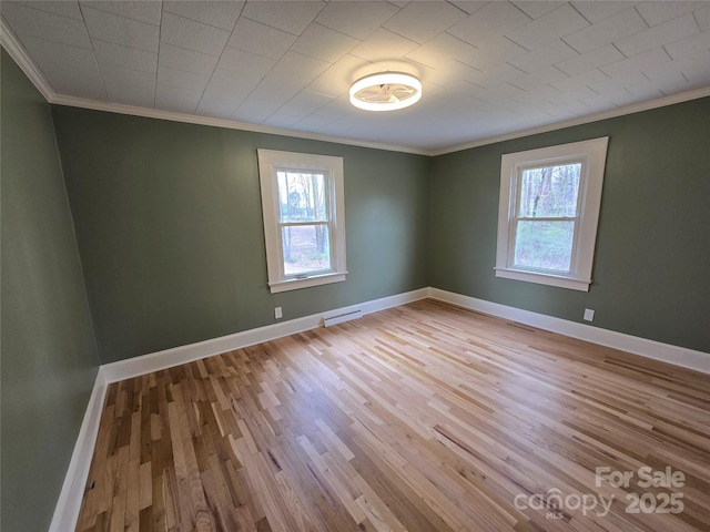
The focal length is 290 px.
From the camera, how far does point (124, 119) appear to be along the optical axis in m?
2.37

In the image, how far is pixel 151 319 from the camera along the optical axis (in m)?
2.65

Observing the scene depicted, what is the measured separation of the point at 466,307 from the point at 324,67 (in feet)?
12.0

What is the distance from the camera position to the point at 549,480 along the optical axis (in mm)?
1523

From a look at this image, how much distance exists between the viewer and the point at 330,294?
12.4 feet

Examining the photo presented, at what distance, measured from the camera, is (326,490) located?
1496 millimetres

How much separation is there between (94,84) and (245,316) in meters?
2.24

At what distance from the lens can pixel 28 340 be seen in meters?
1.26

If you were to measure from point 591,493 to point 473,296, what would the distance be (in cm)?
290

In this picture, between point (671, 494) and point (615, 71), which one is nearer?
point (671, 494)

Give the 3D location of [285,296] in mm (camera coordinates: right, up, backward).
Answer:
(-831, -366, -3422)

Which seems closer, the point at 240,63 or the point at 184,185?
the point at 240,63

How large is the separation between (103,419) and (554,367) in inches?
146

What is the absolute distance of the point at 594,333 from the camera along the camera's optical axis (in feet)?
10.0

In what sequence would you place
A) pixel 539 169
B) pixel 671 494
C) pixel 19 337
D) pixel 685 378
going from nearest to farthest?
1. pixel 19 337
2. pixel 671 494
3. pixel 685 378
4. pixel 539 169

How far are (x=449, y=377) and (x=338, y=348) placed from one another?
3.88ft

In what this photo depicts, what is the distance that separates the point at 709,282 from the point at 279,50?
12.2 feet

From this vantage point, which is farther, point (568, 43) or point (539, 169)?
point (539, 169)

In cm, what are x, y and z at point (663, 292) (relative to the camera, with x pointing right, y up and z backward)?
(283, -24, -261)

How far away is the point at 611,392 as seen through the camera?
223 cm

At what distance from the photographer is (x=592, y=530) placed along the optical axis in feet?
4.20

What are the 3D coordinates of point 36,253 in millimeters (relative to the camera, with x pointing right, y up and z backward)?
(-1687, 67, -1511)

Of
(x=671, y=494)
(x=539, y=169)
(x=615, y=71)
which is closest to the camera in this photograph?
(x=671, y=494)
